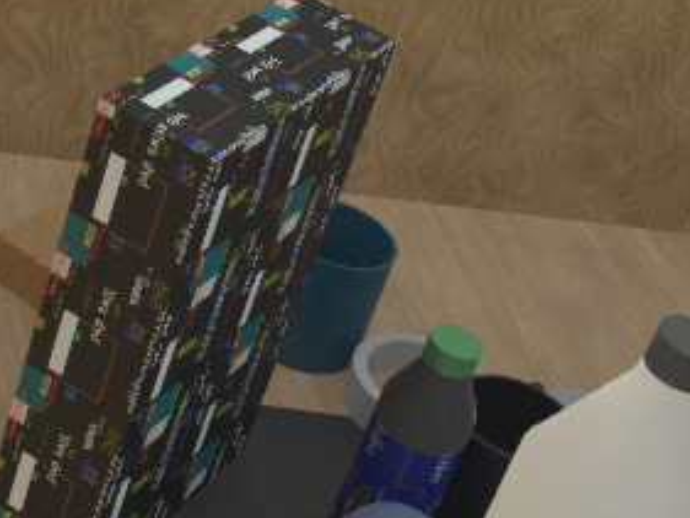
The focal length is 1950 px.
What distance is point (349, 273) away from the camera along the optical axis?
1161 millimetres

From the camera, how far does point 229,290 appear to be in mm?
935

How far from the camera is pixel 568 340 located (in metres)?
1.330

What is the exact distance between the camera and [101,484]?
919 millimetres

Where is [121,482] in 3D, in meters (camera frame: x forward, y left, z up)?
(0.934, 0.107, -0.107)

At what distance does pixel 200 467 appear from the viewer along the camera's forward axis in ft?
3.444

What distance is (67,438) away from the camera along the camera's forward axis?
917 mm

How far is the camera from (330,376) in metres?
1.205

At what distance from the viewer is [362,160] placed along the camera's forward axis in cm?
153.9

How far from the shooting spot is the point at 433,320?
129.6 centimetres
